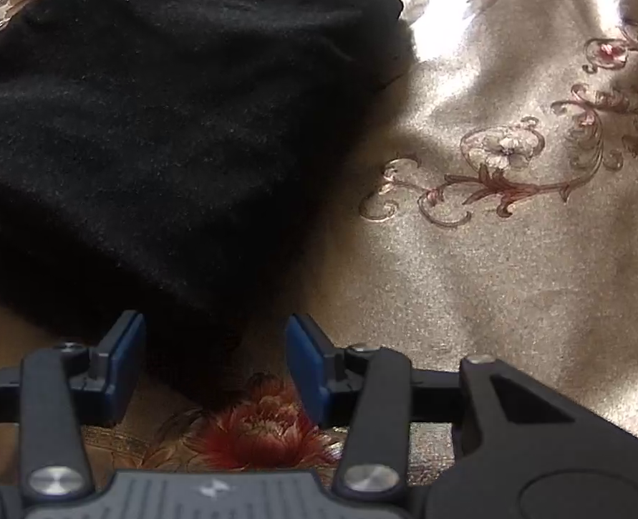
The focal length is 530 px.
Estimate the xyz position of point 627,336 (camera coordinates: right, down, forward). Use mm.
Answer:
(112, 30, 168)

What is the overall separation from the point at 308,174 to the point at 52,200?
9.7 cm

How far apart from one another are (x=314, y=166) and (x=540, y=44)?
0.492 ft

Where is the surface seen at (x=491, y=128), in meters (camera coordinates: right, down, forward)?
(0.079, -0.056, 0.226)

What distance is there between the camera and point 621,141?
0.210 meters

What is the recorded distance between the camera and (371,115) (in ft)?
0.813

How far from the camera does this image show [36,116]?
7.56 inches

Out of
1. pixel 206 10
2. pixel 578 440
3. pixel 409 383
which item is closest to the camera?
pixel 578 440

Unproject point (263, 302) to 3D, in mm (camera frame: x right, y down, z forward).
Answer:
(-21, 17, 207)

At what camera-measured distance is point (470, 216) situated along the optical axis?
0.683ft

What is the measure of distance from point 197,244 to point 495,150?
0.435 feet

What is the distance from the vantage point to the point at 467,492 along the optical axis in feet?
0.200

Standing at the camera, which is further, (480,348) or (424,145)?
(424,145)

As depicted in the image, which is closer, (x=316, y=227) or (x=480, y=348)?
(x=480, y=348)

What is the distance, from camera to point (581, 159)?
207 mm

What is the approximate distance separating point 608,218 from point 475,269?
6.1 centimetres

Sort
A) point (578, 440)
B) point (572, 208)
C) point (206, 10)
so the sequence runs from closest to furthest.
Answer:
point (578, 440) → point (572, 208) → point (206, 10)

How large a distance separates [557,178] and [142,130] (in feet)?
0.561

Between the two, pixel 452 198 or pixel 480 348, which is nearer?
pixel 480 348

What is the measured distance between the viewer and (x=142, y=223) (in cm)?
17.2

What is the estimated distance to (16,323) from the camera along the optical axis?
8.34 inches

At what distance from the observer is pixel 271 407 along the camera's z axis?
0.183m

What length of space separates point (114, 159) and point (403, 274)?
11.7cm
